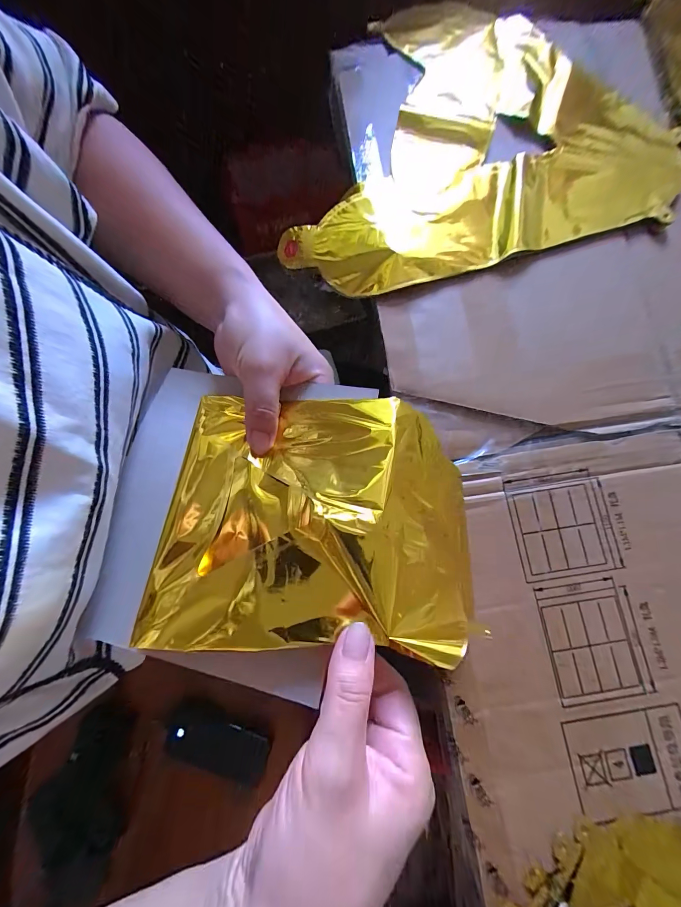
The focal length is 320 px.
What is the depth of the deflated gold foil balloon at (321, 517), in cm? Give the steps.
Edges: (138, 609), (472, 609)
Actual size ≈ 20.8 cm
Apparent size = 472 − 138 = 334 px
Depth = focal length × actual size ÷ apparent size = 320 × 20.8 ÷ 334 = 19.9 cm
